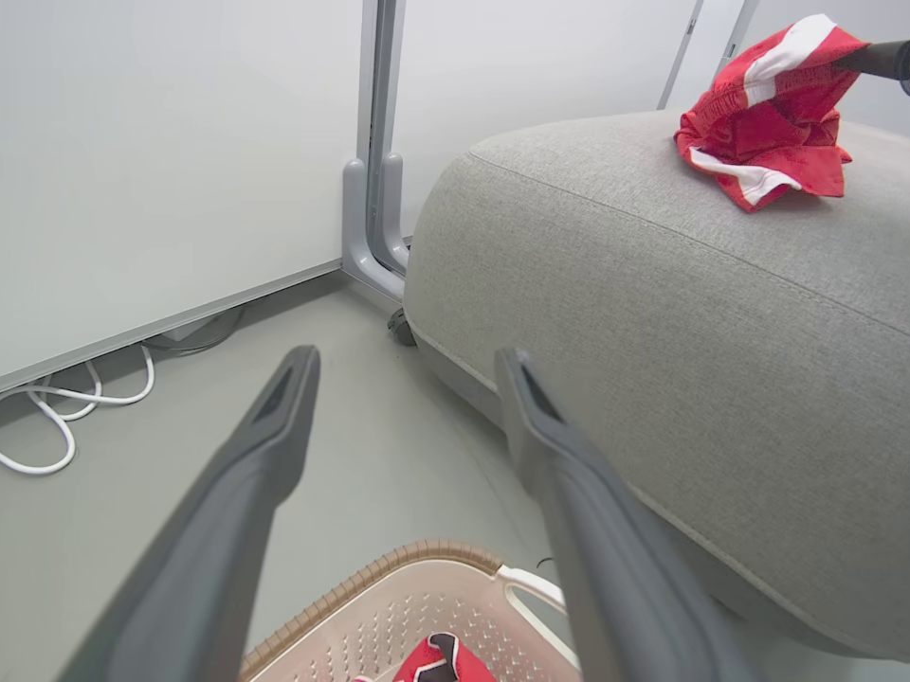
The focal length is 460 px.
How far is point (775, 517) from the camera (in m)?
0.32
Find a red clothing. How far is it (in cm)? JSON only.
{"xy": [761, 124], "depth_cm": 36.0}
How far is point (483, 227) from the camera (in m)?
0.44
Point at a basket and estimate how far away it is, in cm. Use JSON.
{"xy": [437, 588], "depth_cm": 31.9}
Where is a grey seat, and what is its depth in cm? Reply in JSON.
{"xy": [778, 349], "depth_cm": 29.6}
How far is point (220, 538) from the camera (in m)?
0.06
